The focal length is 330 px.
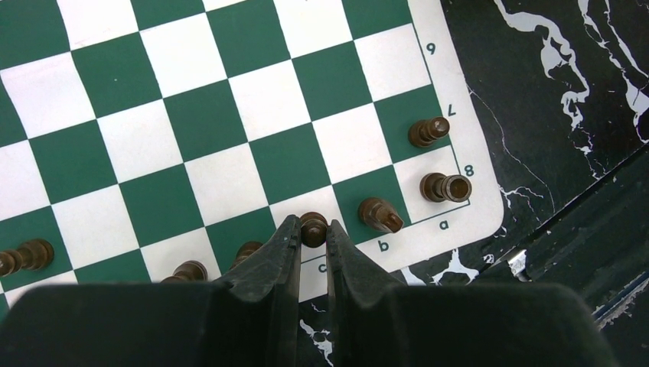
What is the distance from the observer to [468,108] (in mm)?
192

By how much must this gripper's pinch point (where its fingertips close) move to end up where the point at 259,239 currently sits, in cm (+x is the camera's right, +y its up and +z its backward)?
(-3.0, -1.2, -3.5)

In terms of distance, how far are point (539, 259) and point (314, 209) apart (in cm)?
14.1

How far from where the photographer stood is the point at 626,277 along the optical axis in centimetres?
20.4

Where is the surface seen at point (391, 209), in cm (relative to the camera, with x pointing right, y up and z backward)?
(3.5, -1.1, -15.7)

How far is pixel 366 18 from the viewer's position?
0.187 metres

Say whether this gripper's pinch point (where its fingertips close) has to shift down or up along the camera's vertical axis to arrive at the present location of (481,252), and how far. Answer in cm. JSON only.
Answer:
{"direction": "down", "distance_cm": 2.1}

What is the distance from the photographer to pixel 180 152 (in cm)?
18.0

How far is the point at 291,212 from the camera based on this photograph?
185mm

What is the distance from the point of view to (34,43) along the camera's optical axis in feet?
0.569

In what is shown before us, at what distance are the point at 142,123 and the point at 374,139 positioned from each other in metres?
0.128

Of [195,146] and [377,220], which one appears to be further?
[195,146]

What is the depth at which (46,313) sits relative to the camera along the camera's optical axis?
3.2cm

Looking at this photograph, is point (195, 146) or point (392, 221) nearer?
point (392, 221)

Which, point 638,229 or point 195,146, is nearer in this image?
point 195,146

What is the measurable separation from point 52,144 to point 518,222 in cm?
26.7

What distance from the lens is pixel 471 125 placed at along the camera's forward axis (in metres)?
0.192

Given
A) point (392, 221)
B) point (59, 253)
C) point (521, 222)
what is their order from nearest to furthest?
point (392, 221) < point (59, 253) < point (521, 222)

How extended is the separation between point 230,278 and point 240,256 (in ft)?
0.327

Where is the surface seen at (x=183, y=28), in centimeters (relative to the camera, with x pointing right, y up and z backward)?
(-7.4, 8.6, -17.9)

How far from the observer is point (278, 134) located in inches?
7.24

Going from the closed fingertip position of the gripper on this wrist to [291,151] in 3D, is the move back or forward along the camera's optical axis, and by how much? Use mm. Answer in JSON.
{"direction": "forward", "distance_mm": 35}

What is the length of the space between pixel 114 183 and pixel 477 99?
0.692 ft

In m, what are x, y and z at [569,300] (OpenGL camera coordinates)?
(0.025, -0.011, -0.033)

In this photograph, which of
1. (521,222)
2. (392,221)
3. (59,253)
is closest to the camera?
(392,221)

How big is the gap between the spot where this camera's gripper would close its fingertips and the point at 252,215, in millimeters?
48

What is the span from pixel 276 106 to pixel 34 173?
134mm
